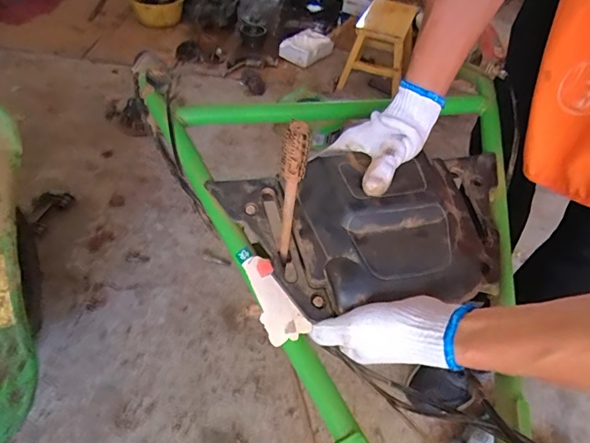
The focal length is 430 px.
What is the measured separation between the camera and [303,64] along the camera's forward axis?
1.605m

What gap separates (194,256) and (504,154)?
683 millimetres

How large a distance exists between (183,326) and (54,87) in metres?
0.918

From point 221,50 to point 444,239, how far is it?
1374 millimetres

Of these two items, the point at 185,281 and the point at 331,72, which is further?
the point at 331,72

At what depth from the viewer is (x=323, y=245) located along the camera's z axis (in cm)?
44.0

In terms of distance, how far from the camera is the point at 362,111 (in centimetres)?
59.1

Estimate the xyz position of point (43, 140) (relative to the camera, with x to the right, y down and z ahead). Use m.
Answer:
(-0.676, -0.218, 1.149)

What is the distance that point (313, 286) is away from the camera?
435mm

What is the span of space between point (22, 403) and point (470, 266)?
21.68 inches

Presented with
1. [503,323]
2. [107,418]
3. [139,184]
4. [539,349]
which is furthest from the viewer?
[139,184]

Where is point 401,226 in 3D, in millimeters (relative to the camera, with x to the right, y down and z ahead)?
(111, 5, 445)

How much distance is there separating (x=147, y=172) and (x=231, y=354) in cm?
57.5

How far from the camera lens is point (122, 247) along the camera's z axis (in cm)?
98.1

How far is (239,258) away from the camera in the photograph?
445 millimetres

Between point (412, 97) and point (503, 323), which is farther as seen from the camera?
point (412, 97)

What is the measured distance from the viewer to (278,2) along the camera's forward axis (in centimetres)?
195.9

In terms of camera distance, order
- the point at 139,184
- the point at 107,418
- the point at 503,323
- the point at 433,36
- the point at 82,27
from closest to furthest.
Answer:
the point at 503,323
the point at 433,36
the point at 107,418
the point at 139,184
the point at 82,27

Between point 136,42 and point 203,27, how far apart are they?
0.853 ft

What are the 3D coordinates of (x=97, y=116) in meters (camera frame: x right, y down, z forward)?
(-0.584, -0.311, 1.266)

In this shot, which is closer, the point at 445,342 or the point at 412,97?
the point at 445,342

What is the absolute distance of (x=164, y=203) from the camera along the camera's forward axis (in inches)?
42.46

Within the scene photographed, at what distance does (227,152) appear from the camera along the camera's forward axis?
4.130 feet
